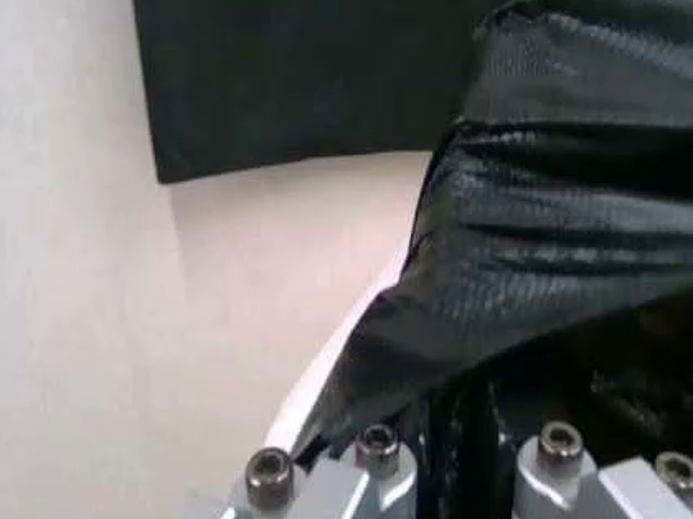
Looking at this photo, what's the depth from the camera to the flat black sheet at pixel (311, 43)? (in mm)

Looks like 365 mm.

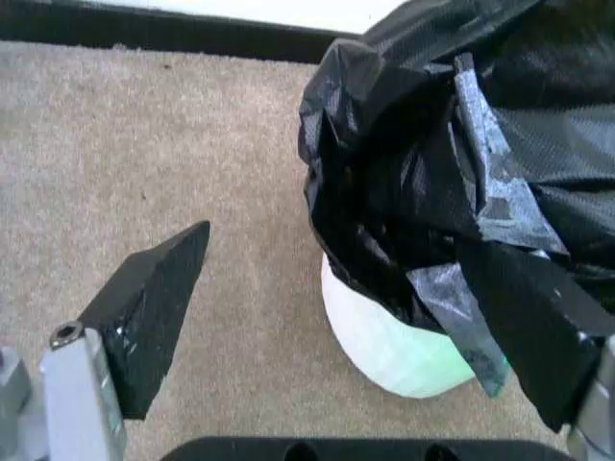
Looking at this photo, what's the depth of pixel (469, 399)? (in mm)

Looks like 386 mm.

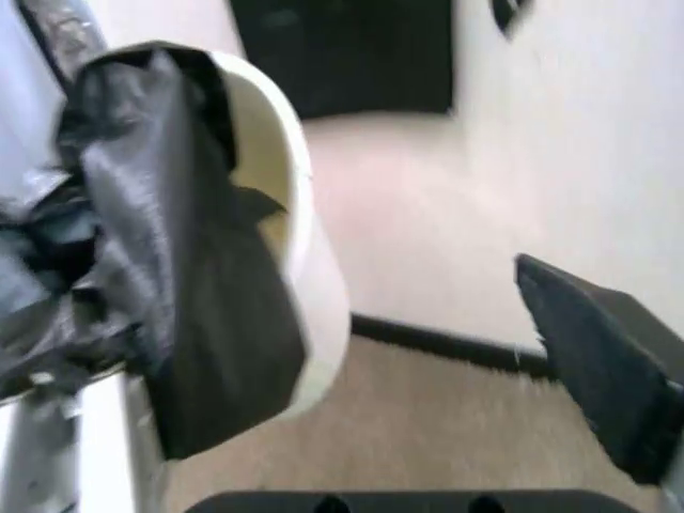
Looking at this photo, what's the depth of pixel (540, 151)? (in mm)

Looks like 449 mm.

